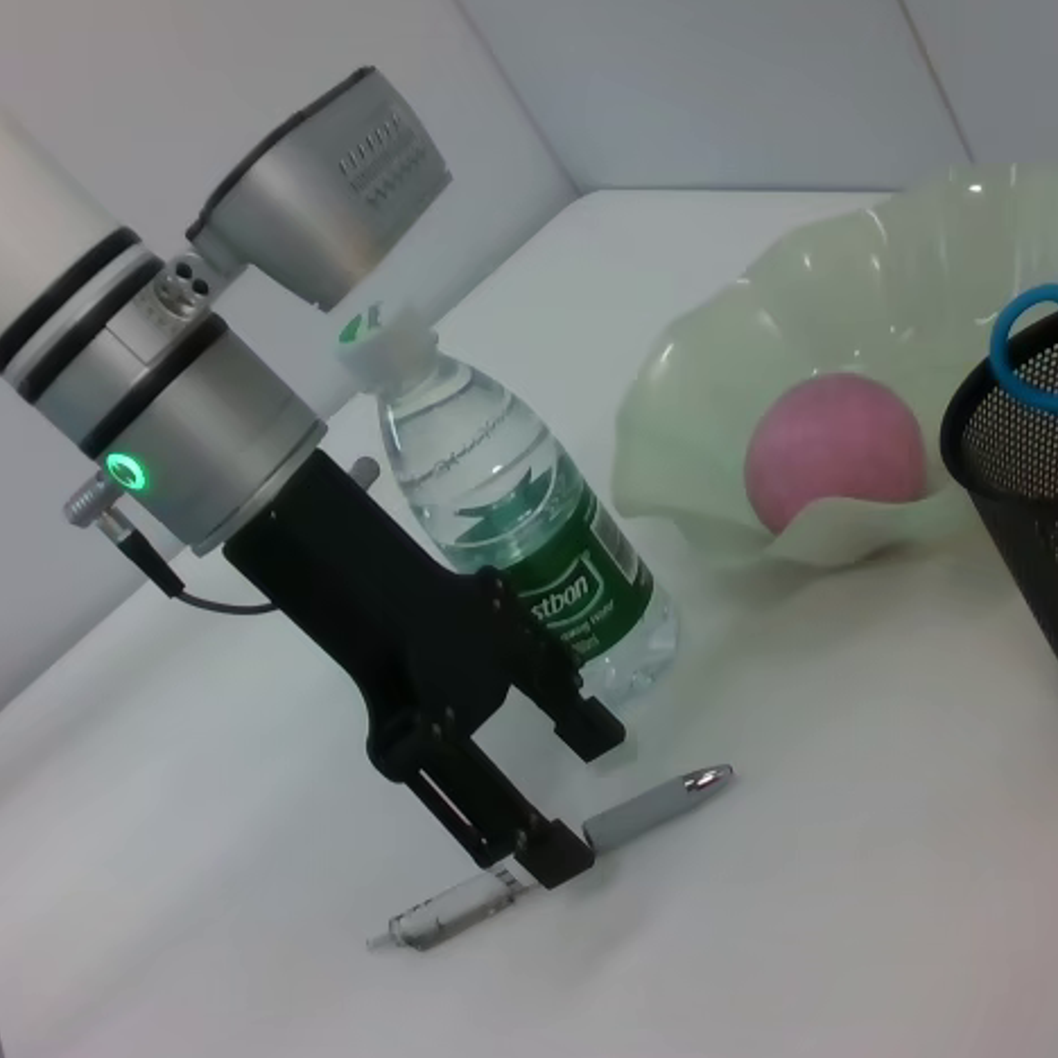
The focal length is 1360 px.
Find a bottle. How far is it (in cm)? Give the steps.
Position in the image: (484, 473)
Opposite edges: (367, 312), (639, 692)
Apparent size = sqrt((639 - 367)^2 + (692 - 312)^2) = 467 px
Actual size: about 17.9 cm
Distance = focal length * actual size / apparent size = 1360 * 17.9 / 467 = 52.1 cm
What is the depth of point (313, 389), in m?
0.95
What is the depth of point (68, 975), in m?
0.61
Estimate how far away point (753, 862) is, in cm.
43.6
